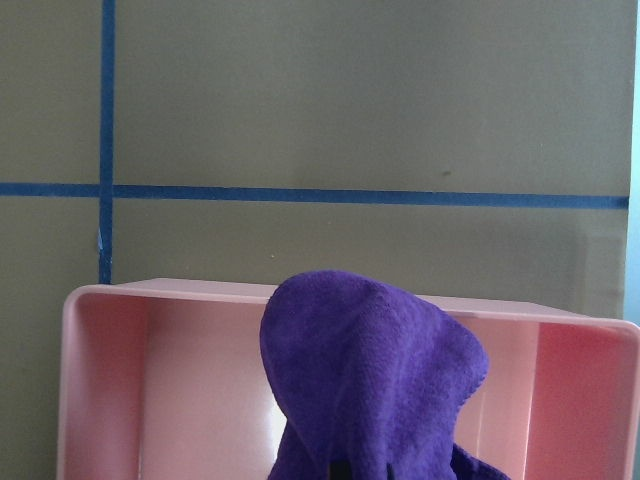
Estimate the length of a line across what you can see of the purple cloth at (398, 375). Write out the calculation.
Physical size ~ 9.0 cm
Endpoints: (267, 375), (485, 375)
Apparent size = 485 - 267 = 218 px
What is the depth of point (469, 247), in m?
0.36
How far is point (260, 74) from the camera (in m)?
0.35
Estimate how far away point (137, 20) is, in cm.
34.6
